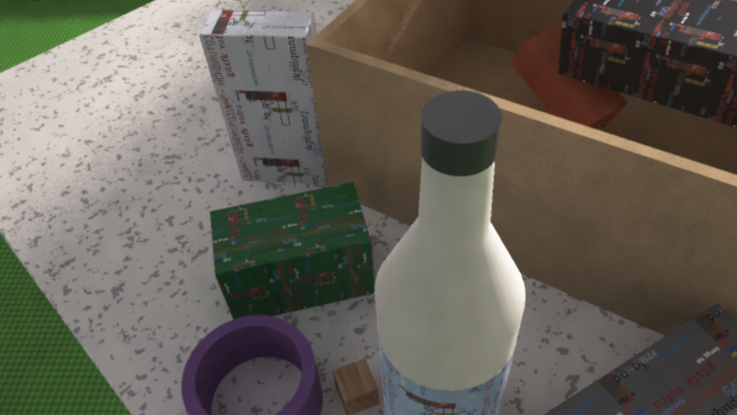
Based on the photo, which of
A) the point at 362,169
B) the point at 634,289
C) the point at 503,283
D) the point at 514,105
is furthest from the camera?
the point at 362,169

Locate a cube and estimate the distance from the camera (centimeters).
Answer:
(356, 387), 46.1 centimeters

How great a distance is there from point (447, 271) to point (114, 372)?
34.8 centimetres

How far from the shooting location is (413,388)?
33.5 centimetres

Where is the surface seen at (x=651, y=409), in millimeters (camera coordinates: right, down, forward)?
(177, 126, 397)

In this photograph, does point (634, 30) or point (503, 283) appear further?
point (634, 30)

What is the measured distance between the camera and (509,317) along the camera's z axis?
0.988 feet

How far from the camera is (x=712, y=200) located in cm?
39.4

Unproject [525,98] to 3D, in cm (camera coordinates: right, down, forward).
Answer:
(17.3, -11.9, 69.6)

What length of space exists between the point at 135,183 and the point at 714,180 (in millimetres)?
520

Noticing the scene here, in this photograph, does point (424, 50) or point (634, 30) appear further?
point (424, 50)

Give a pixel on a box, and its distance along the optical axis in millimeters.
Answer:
[702, 53], 494 millimeters

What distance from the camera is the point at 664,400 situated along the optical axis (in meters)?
0.400

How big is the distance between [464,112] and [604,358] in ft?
1.091

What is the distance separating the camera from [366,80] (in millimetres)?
490

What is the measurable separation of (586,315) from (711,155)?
236 millimetres

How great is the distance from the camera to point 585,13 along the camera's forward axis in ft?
1.776

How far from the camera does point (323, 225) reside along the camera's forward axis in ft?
1.648

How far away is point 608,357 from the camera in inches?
19.43
